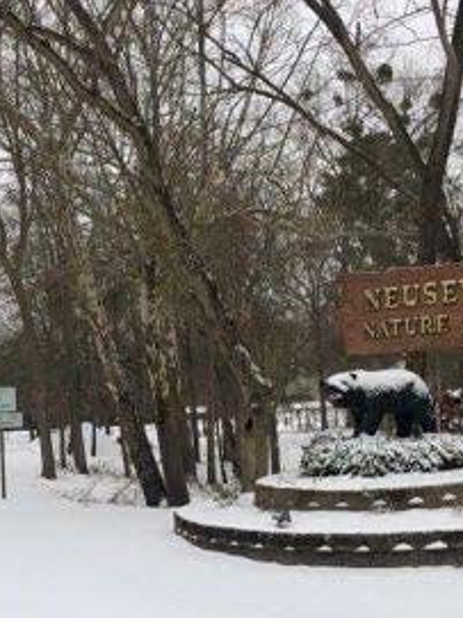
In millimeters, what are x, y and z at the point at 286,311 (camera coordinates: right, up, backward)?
(1502, -105, -25808)

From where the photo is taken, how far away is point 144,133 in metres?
12.5

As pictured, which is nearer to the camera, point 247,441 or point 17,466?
point 247,441

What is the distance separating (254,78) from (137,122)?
5222 millimetres

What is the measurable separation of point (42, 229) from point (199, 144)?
18.7 feet

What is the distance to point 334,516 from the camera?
30.4 feet

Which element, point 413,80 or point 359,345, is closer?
point 359,345

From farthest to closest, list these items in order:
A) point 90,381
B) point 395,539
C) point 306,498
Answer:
point 90,381 > point 306,498 > point 395,539

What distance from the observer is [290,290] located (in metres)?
24.3

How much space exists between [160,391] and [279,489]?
588 cm

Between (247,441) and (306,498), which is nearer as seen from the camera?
(306,498)

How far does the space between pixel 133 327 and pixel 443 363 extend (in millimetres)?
14825

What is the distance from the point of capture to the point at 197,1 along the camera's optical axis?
55.0 ft

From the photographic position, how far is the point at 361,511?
30.7 feet

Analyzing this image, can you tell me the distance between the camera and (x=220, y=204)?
1769cm

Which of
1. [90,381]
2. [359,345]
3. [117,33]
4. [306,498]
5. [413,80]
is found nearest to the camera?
[306,498]

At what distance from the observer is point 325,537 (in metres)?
8.50

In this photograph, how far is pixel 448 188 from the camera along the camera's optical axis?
83.0 feet

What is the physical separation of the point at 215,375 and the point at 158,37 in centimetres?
819

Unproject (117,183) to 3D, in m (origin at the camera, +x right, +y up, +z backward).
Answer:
(-2.03, 2.18, -16.93)

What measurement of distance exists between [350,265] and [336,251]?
2.42 meters

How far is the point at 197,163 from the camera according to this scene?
56.7 feet

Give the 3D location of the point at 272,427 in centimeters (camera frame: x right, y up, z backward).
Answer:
(83, -241, -1868)
